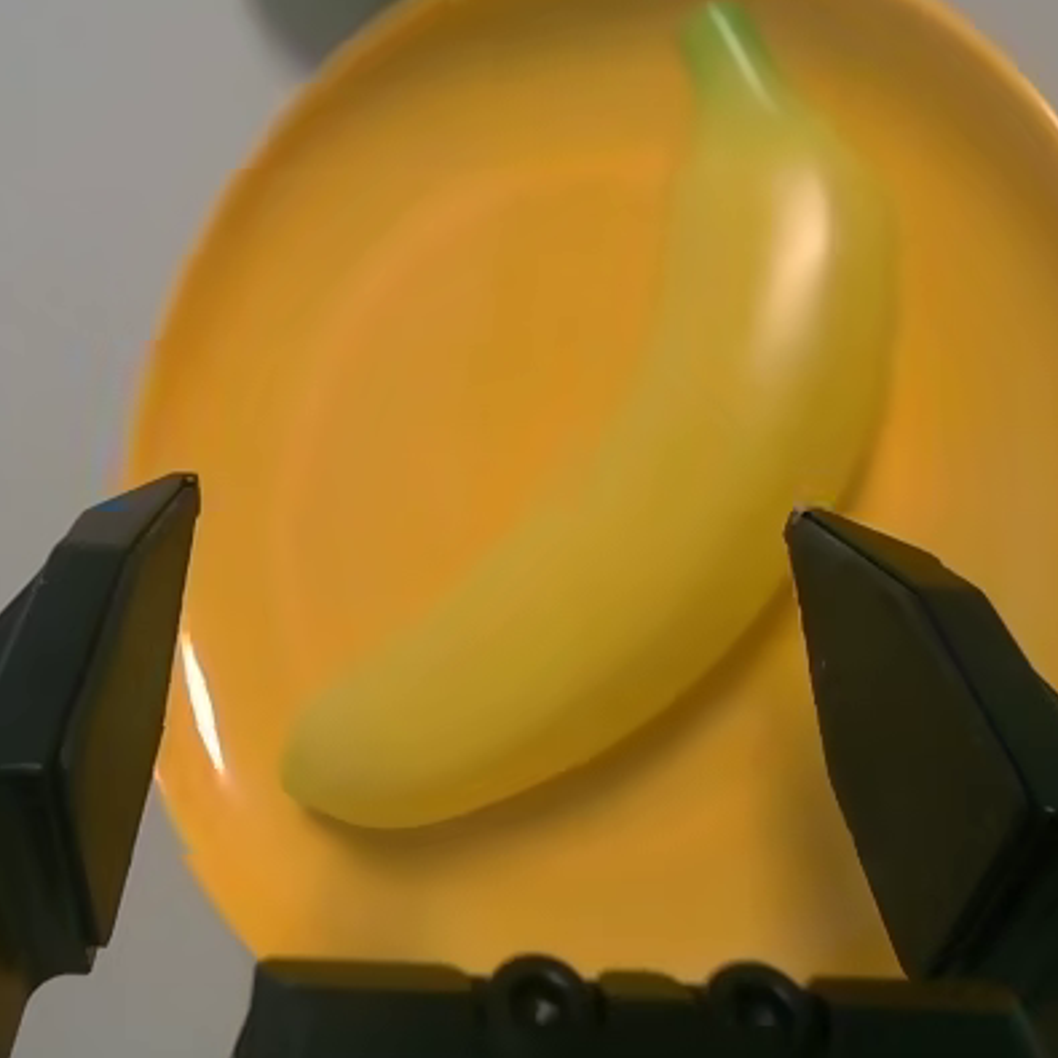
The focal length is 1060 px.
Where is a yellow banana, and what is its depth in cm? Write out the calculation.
Location: (646, 496)
Edge pixels: (451, 818), (832, 138)
Size in the image = sqrt((832 - 451)^2 + (818 - 138)^2) = 779 px
Physical size: about 12.4 cm
Distance from the camera = focal length * physical size / size in the image = 1060 * 12.4 / 779 = 16.9 cm
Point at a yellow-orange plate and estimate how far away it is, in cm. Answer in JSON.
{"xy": [352, 309], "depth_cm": 21.3}
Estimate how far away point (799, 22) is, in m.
0.158
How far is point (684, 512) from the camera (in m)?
0.158
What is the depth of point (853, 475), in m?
0.152
